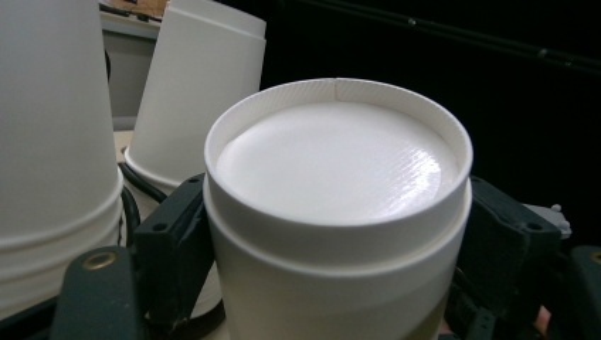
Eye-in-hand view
Q1. If I'm looking through this camera, how far away is point (x=393, y=157)?
A1. Roughly 8.2 cm from the viewpoint.

Q2. From the camera, how far is point (x=251, y=38)?
A2. Close to 19.3 cm.

Q3. what's the real distance point (x=125, y=174) to point (x=251, y=38)
A3. ~11.6 cm

Q4. Estimate the camera's range to point (x=51, y=204).
A4. Close to 11.6 cm.

Q5. whats closer to the camera point (x=210, y=26) or point (x=88, y=221)
A5. That would be point (x=88, y=221).

Q6. If I'm looking through this camera, how far away is point (x=121, y=115)?
A6. Its depth is about 164.7 cm.

Q7. How long would a straight line from point (x=88, y=221) to point (x=210, y=26) be?
A7. Somewhere around 12.2 cm.

Q8. Any idea how far point (x=51, y=204) is from point (x=393, y=157)?
A8. Roughly 12.6 cm.

